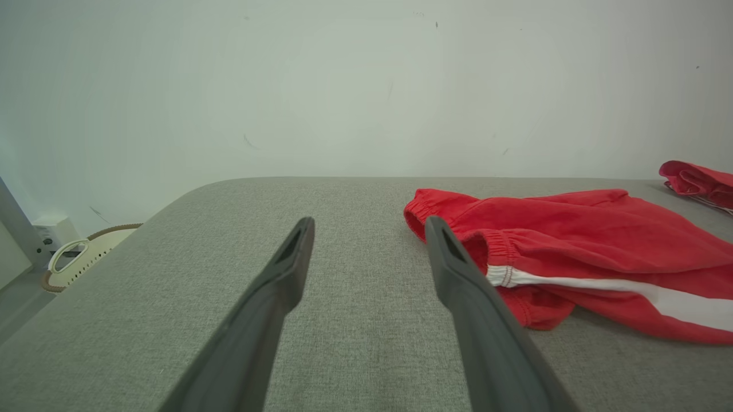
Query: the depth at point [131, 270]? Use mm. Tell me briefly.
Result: Somewhere near 268 mm.
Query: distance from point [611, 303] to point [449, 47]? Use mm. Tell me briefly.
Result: Straight line: 502 mm.
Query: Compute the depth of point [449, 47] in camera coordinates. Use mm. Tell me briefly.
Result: Estimated at 516 mm.
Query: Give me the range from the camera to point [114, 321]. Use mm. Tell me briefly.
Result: Somewhere near 215 mm.
